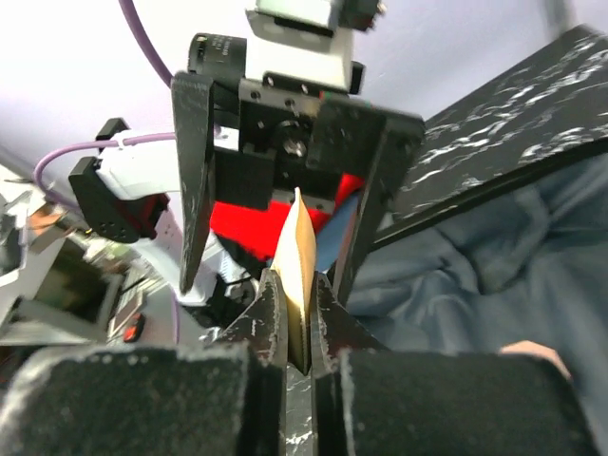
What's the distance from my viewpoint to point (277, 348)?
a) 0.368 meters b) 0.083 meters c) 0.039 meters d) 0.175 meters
b) 0.083 meters
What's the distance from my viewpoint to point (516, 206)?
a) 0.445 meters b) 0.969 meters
a) 0.445 meters
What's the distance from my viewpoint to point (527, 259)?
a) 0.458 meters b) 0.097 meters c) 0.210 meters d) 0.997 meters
a) 0.458 meters
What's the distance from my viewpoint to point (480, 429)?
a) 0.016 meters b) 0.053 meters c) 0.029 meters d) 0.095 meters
c) 0.029 meters
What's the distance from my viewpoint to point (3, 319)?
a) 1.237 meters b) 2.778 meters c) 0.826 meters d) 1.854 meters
d) 1.854 meters
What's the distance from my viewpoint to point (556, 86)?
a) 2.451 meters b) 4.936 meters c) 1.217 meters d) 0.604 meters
d) 0.604 meters
